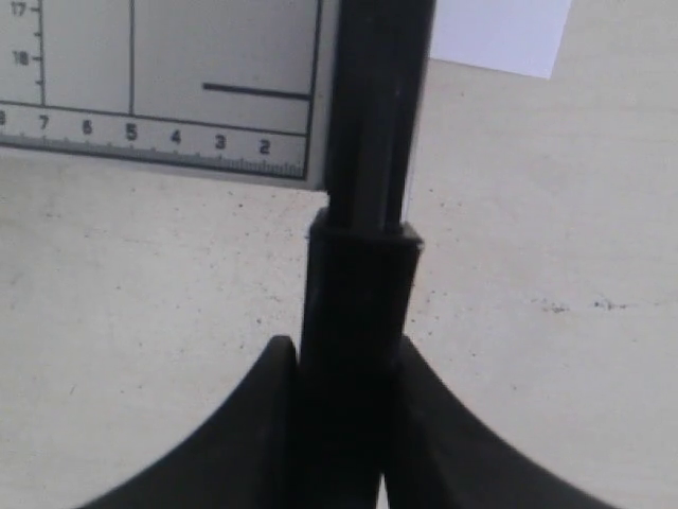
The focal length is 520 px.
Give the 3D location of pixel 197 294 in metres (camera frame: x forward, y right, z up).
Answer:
(0.160, -0.043, -0.018)

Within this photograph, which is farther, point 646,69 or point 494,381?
point 494,381

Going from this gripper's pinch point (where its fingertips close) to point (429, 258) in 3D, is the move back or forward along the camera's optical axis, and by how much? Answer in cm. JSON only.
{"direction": "forward", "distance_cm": 3.0}

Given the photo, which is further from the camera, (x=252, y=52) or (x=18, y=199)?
(x=18, y=199)

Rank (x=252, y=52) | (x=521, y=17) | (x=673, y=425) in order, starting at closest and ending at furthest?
(x=252, y=52) < (x=521, y=17) < (x=673, y=425)

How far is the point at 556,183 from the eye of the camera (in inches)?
5.54

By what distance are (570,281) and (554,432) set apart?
0.159ft

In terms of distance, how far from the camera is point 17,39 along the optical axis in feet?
0.35

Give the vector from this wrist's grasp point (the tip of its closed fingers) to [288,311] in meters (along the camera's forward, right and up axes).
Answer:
(0.038, -0.014, 0.008)

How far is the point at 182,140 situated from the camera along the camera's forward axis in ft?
0.36

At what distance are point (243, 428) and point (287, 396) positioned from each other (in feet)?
0.04

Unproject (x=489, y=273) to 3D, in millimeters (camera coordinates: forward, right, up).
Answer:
(149, 43, -11)

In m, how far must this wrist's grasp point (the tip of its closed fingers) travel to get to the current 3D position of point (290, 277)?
0.04

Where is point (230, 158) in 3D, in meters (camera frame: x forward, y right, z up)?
(0.109, -0.022, 0.016)

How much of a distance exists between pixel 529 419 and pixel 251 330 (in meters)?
0.09

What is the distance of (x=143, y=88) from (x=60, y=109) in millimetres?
19

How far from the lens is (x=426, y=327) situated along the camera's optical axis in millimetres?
155

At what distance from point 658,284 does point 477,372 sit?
0.182 ft

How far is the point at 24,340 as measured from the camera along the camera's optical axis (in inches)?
6.71

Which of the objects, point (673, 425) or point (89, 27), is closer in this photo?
point (89, 27)

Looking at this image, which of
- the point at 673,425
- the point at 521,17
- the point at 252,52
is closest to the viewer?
the point at 252,52

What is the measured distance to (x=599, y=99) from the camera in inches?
5.28

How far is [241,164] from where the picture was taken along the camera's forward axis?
0.358 feet

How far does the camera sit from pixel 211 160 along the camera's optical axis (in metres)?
0.11

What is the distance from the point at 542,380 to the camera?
0.16 m

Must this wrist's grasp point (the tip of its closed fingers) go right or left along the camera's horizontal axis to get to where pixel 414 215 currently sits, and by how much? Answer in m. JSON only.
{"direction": "right", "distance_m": 0.022}
